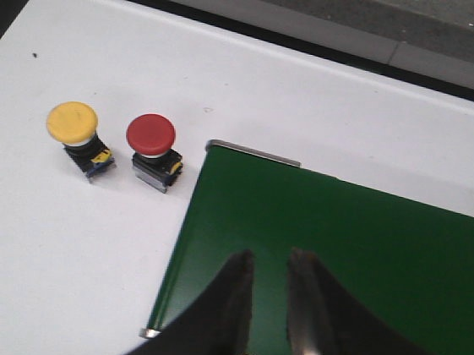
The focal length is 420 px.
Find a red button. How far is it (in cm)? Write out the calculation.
Location: (150, 133)
Endpoints: (127, 135), (174, 135)
Apparent span = 174 - 127 = 47 px
Actual span ≈ 3.7 cm
Depth = focal length · actual span / apparent span = 420 · 3.7 / 47 = 33.1 cm
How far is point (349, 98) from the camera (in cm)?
47.5
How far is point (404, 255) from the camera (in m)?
0.329
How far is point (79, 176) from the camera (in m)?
0.390
